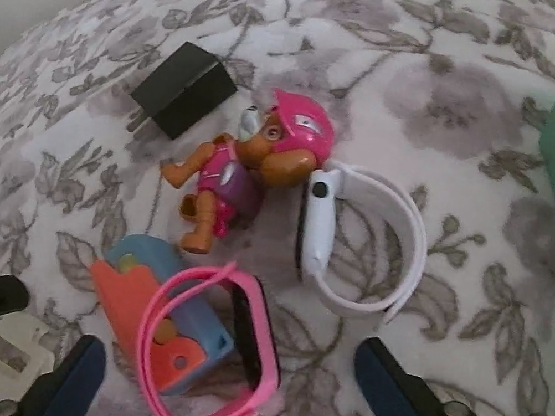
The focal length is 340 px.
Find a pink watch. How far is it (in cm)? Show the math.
Location: (253, 336)
Edges: (135, 364), (273, 341)
Size in the image = sqrt((273 - 135)^2 + (364 - 341)^2) = 140 px
True size ≈ 4.7 cm
Distance from the camera = focal length * true size / size in the image = 340 * 4.7 / 140 = 11.4 cm
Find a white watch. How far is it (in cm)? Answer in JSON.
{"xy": [342, 181], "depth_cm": 12.8}
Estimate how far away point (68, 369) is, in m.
0.083
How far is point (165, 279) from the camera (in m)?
0.137
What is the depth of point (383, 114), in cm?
14.9
